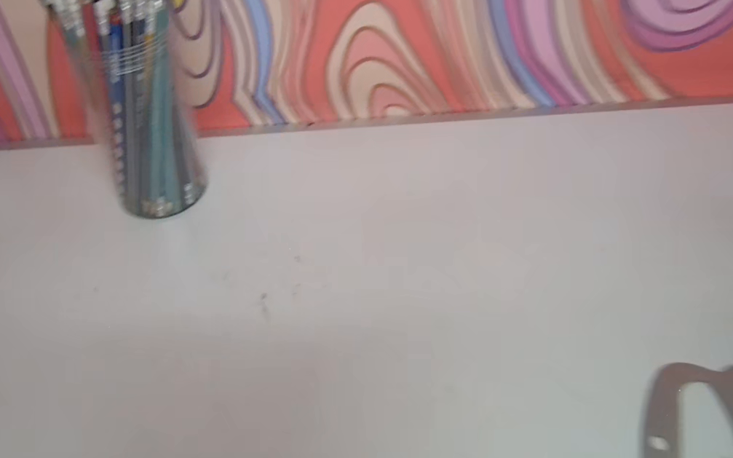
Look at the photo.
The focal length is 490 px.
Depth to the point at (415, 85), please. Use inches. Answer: 21.3
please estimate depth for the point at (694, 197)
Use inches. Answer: 18.6
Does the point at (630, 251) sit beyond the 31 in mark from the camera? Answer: no
